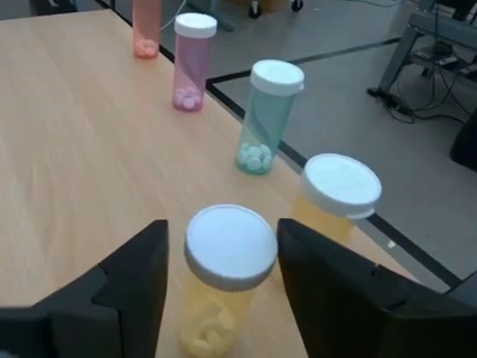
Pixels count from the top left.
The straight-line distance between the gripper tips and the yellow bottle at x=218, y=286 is 1.6 centimeters.
